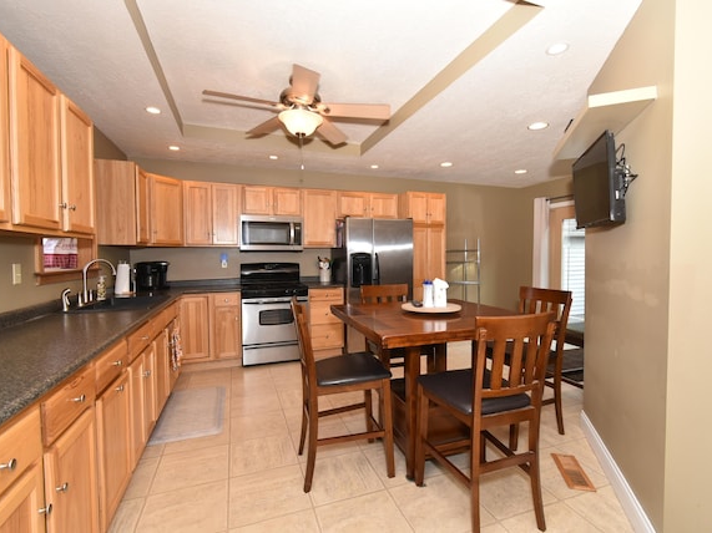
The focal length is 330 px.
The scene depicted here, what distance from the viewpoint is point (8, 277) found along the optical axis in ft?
6.30

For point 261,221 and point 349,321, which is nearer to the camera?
point 349,321

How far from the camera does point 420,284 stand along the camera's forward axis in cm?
475

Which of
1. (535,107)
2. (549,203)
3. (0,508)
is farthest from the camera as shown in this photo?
(549,203)

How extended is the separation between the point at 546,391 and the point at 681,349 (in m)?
2.22

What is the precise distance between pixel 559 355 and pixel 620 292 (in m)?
0.73

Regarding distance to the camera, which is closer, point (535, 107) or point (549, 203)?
point (535, 107)

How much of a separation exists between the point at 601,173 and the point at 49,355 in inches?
106

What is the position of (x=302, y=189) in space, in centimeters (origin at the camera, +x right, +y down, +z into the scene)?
(-69, -100, 439)

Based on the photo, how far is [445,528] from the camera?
158 centimetres

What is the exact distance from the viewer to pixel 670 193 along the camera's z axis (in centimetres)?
134

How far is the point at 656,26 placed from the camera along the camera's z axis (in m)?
1.43

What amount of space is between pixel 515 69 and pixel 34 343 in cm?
295

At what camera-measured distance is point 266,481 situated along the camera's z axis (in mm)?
1961

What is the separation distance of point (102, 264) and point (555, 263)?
579 centimetres

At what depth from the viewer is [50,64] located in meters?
2.13

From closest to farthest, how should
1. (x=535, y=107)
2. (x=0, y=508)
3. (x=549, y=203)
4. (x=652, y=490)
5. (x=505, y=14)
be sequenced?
(x=0, y=508)
(x=652, y=490)
(x=505, y=14)
(x=535, y=107)
(x=549, y=203)

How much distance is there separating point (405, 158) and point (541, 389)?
122 inches

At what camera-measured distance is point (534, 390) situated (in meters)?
1.57

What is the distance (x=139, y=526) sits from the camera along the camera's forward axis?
1654 mm

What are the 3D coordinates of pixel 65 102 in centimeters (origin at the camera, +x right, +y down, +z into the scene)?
(-159, -90, 188)

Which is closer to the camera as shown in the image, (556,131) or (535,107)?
(535,107)

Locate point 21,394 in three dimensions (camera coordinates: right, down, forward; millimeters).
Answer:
(-941, 361, 972)
